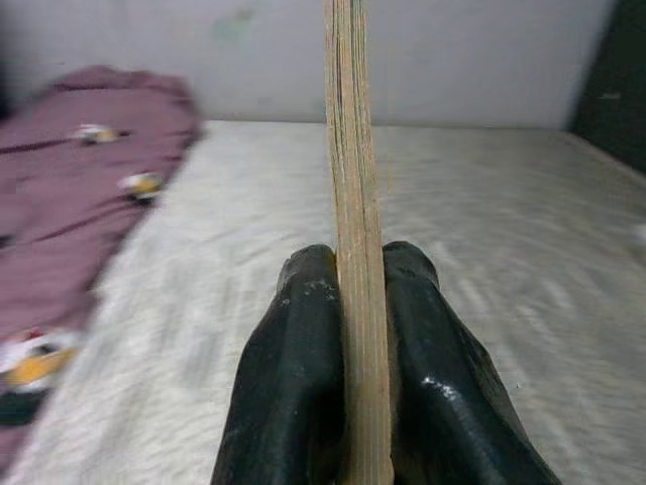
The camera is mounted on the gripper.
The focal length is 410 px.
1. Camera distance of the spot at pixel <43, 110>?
108.0 centimetres
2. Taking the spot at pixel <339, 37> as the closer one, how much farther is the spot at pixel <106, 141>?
92.9 centimetres
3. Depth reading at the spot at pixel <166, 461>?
42.3 centimetres
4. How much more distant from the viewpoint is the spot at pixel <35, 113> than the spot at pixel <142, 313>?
47.1 centimetres
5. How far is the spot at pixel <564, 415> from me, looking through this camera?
48.1 centimetres
